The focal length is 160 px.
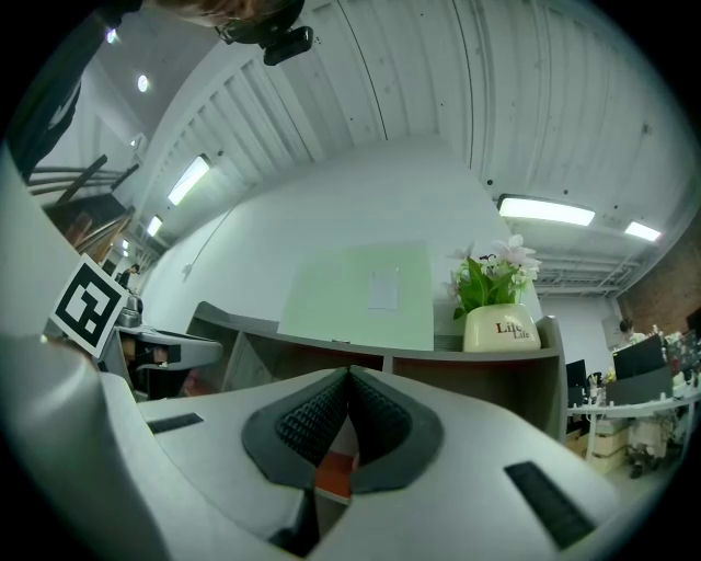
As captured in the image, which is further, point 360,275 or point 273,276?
point 273,276

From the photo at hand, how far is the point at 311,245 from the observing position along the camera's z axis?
2.021 ft

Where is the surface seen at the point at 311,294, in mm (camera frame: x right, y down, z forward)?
(-90, 31, 371)

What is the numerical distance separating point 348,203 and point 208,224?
1869 millimetres

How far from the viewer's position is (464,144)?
1041 mm

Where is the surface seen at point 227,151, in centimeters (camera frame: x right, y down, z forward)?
(-129.7, -135.5, 123.0)

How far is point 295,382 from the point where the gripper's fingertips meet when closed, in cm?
3.6

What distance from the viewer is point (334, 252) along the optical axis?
0.41 m

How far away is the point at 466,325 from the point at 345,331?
0.704 feet

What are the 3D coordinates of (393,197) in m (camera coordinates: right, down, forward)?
(0.178, -0.344, 0.633)

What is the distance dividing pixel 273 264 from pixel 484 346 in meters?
0.69

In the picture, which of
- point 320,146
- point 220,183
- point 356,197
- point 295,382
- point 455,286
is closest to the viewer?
point 295,382

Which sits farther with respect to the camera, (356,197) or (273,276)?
(356,197)

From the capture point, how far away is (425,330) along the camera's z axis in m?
0.26

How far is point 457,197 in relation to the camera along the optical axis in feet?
1.73

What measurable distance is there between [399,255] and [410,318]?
0.458 feet

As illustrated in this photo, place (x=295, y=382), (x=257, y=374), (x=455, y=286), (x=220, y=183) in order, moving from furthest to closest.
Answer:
(x=220, y=183) → (x=257, y=374) → (x=455, y=286) → (x=295, y=382)

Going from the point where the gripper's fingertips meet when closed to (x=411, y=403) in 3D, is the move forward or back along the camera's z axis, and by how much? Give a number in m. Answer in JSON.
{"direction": "back", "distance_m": 0.045}

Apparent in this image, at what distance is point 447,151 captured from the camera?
77.0cm

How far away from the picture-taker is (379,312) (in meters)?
0.30

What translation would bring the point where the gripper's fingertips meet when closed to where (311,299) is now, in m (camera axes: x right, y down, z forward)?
(-0.081, -0.010, 0.257)

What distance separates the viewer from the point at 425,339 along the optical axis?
25.2 cm

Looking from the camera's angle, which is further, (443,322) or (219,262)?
(219,262)

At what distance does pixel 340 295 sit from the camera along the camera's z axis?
34.6 cm

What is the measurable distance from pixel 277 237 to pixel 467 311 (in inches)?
30.81

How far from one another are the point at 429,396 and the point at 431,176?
0.86m

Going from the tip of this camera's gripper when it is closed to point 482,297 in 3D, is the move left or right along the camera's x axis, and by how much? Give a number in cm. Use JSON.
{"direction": "right", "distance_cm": 22.0}
